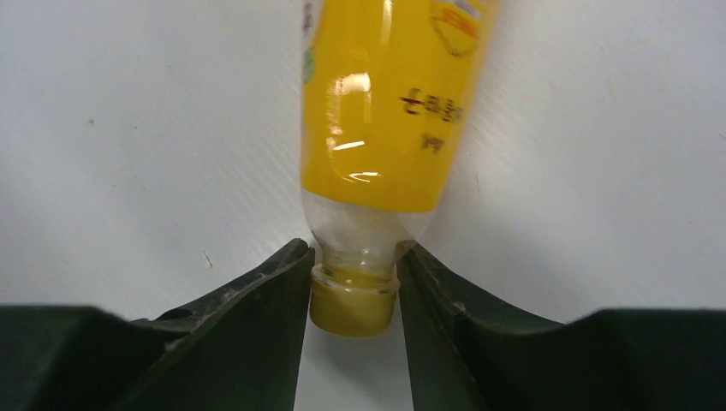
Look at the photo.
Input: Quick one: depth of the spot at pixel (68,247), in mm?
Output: about 178 millimetres
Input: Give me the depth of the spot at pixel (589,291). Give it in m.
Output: about 0.143 metres
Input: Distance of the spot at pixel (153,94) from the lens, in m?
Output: about 0.174 metres
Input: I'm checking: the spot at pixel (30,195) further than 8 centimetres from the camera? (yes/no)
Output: yes
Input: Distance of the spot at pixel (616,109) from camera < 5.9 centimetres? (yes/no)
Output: no
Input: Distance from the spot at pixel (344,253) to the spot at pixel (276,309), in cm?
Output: about 3.0 centimetres
